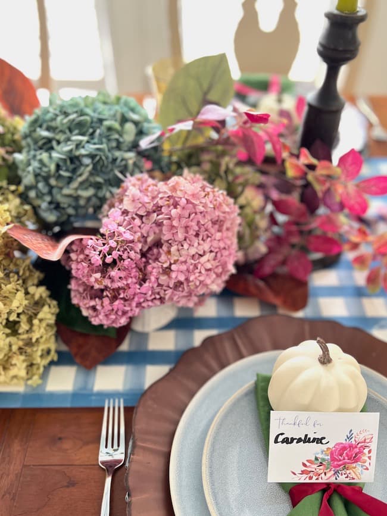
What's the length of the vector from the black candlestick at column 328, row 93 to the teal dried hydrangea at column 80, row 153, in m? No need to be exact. That's roughly 0.29 m.
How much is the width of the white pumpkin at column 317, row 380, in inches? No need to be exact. I'd say 3 in.
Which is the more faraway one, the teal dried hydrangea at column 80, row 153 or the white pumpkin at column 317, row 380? Looks like the teal dried hydrangea.
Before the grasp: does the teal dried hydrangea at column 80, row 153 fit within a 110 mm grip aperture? No.
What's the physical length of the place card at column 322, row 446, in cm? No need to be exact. I'd guess 10 cm.
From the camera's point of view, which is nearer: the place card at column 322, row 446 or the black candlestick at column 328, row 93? the place card
